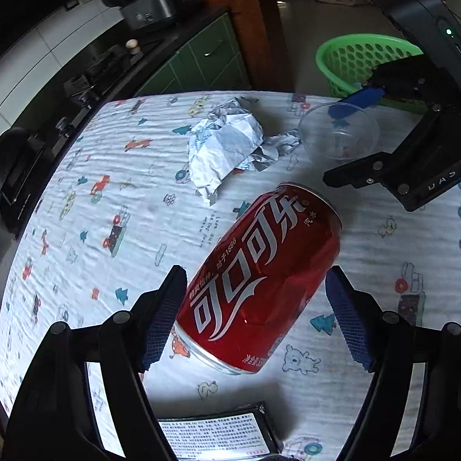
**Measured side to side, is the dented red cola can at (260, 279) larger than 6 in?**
No

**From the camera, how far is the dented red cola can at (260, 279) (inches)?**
It's 4.4 in away.

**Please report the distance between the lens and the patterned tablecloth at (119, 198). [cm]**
About 25.6 cm.

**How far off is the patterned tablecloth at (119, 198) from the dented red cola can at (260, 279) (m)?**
I'd say 0.225 m.

